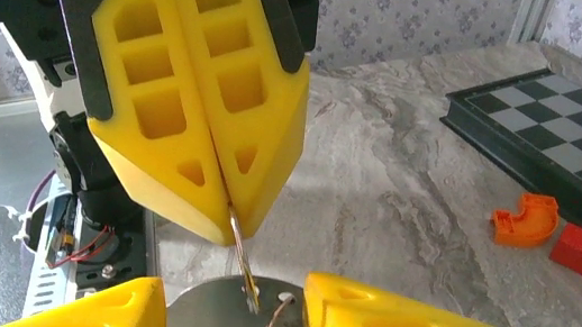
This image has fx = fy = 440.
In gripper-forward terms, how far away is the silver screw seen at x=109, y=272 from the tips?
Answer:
About 26.3 centimeters
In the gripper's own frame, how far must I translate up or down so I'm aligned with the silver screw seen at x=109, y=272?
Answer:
24.1 centimeters down
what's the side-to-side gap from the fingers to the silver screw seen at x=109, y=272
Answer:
11.9 centimeters left
